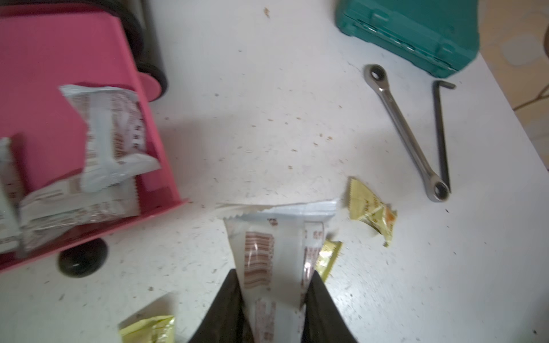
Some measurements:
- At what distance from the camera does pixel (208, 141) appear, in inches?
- 9.7 in
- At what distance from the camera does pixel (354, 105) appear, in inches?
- 12.0 in
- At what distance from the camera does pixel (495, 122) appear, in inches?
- 14.1 in
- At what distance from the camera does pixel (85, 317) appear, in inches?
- 7.3 in
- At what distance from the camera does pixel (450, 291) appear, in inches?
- 10.5 in
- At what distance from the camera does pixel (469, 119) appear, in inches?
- 13.7 in
